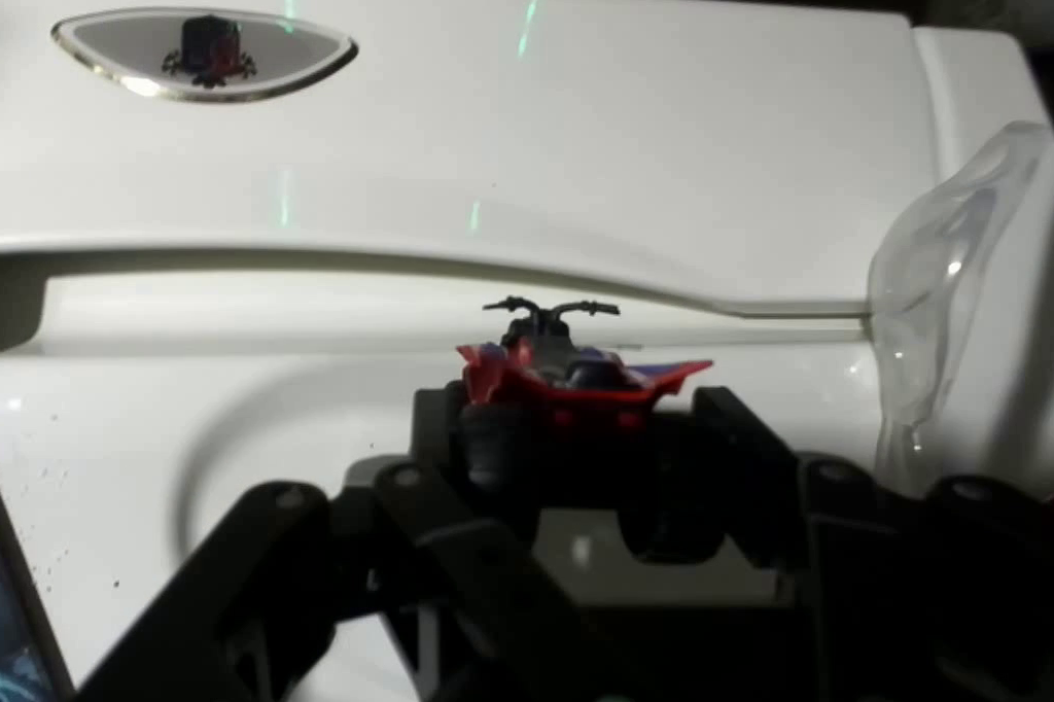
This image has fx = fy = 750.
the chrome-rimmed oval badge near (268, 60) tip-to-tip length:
9.0 cm
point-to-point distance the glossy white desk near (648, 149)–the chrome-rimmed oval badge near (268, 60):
13.2 cm
